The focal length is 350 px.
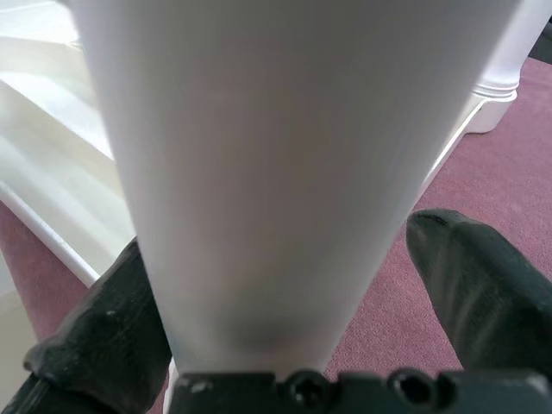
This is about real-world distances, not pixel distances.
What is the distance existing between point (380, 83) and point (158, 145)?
33mm

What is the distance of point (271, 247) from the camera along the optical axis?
62 millimetres

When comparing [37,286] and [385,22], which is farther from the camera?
[37,286]

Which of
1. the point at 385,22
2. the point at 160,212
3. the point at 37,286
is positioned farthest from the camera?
the point at 37,286

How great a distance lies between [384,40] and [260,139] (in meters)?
0.02

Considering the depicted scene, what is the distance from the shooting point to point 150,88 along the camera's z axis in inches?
1.88

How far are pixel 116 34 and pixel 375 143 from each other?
0.04 meters

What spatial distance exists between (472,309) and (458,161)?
309mm

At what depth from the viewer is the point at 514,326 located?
2.44 inches

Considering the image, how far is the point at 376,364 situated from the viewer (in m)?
0.19

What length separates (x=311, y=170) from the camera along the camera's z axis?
0.05 m

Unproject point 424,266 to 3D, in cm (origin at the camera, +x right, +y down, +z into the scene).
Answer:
(3.8, 1.6, 9.0)

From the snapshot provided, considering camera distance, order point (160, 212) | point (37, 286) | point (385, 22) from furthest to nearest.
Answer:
point (37, 286), point (160, 212), point (385, 22)

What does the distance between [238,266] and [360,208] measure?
24mm

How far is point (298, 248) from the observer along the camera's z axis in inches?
2.48

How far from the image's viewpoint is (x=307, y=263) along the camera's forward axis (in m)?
0.07

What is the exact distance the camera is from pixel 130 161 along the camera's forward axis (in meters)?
0.06

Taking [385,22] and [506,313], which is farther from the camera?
[506,313]

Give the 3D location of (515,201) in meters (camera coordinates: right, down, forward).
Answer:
(0.210, -0.002, 0.309)

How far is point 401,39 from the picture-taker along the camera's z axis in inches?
1.68

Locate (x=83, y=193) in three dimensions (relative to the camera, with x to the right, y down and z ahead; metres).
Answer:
(-0.139, -0.007, 0.252)

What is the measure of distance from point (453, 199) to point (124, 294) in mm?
293
